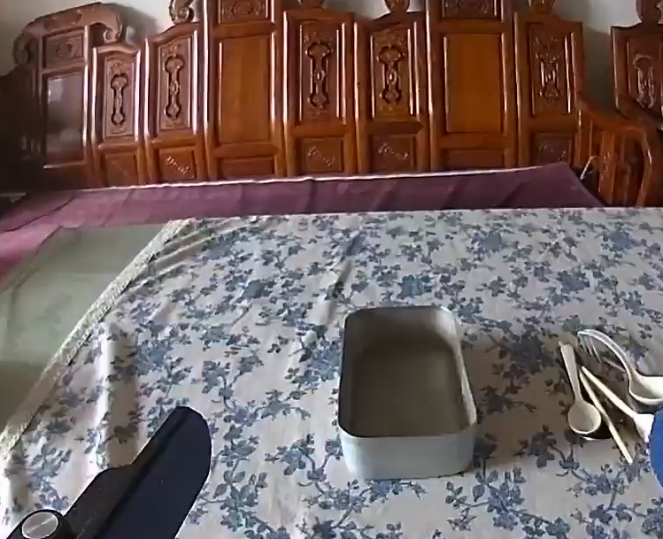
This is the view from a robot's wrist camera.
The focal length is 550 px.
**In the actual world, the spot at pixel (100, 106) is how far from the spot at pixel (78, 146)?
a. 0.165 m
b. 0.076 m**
a

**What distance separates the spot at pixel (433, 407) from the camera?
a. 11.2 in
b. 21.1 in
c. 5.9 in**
b

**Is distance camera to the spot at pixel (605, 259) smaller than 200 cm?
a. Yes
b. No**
a

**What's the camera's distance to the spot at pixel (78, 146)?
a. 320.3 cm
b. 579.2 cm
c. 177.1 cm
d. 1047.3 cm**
c

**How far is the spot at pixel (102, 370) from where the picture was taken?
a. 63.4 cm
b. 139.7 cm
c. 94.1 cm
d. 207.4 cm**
a

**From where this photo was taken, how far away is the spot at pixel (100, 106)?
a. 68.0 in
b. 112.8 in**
a

